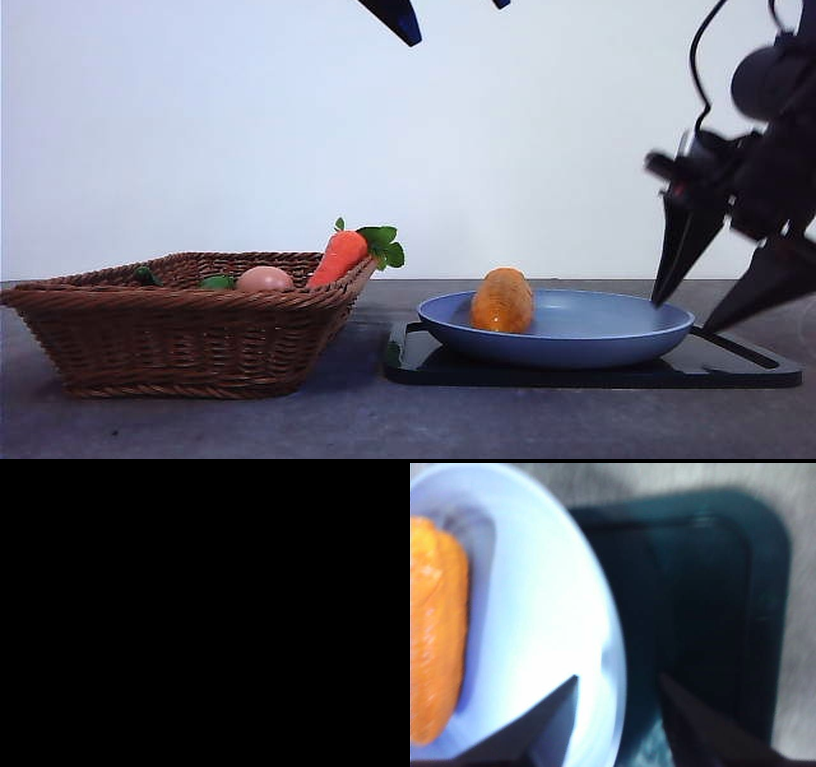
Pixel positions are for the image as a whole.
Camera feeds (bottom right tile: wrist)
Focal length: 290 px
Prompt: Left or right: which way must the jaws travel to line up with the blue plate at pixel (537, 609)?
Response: left

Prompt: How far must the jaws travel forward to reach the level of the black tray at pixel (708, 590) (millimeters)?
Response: 7 millimeters

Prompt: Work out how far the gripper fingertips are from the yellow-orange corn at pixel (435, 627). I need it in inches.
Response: 4.2 inches

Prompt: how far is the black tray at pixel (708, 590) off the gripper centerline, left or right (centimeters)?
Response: right: 3.5 centimeters

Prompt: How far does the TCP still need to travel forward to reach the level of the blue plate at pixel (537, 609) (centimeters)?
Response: 4.1 centimeters

